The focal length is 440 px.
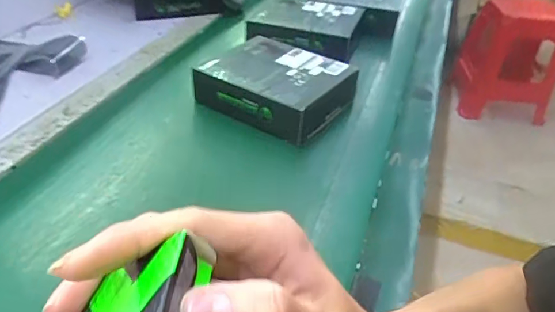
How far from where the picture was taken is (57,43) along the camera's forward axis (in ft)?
2.233

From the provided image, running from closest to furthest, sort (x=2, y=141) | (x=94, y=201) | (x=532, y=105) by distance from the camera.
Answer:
1. (x=94, y=201)
2. (x=2, y=141)
3. (x=532, y=105)

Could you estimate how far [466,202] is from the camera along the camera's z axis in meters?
1.576

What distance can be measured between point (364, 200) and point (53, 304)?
652 mm

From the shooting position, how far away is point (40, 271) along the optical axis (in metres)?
0.404

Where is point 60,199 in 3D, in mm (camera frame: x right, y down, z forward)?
(-226, 45, 462)

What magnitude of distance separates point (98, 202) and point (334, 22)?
20.64 inches

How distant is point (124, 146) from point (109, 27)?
479 millimetres

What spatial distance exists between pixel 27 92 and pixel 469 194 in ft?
4.808

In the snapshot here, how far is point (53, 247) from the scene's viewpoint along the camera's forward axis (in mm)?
424

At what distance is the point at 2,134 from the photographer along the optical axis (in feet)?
1.772

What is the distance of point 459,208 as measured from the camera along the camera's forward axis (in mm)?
1549

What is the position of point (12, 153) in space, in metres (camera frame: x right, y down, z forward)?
(-0.312, -0.003, 0.523)

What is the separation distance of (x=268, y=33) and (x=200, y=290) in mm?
638

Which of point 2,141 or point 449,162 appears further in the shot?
point 449,162

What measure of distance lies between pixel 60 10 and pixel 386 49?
0.653 metres

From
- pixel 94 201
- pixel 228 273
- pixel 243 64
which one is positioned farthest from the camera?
pixel 243 64

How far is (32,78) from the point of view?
0.662m

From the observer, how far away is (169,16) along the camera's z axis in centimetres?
88.7

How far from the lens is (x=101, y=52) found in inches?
38.19

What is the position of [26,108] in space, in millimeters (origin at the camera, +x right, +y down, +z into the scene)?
(-335, -64, 593)

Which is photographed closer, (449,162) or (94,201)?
(94,201)

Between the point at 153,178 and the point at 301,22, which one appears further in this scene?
the point at 301,22
